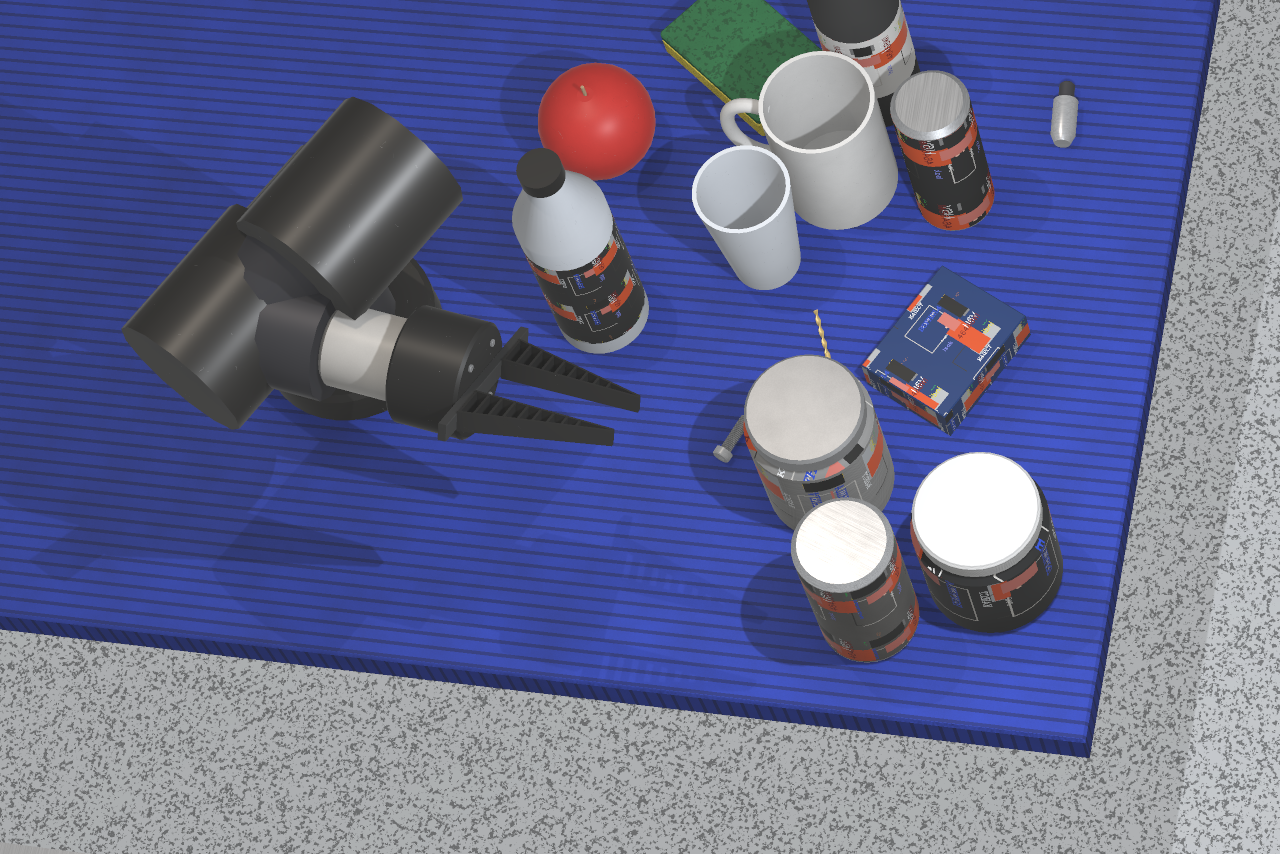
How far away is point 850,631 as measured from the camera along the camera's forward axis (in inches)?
113.87

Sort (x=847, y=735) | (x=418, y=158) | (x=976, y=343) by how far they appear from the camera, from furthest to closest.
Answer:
1. (x=847, y=735)
2. (x=976, y=343)
3. (x=418, y=158)

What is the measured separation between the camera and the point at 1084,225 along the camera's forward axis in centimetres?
305.0

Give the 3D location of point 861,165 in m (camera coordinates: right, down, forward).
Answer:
(0.149, -0.176, 3.023)

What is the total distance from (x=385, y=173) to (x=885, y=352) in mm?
399

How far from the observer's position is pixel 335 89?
3218 mm

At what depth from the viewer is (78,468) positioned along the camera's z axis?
3.124 m

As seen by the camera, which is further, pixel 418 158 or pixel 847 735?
pixel 847 735

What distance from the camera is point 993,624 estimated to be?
9.559ft

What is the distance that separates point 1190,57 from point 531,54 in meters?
0.468

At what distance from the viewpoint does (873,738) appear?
3.719 metres

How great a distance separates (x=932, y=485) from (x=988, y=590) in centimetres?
7.6

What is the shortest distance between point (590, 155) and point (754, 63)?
0.138 m

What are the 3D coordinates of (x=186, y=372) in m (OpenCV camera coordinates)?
(-0.284, -0.034, 2.819)

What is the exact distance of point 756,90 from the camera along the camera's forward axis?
10.234 feet

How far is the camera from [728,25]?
3147mm

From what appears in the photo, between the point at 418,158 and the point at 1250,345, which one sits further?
the point at 1250,345
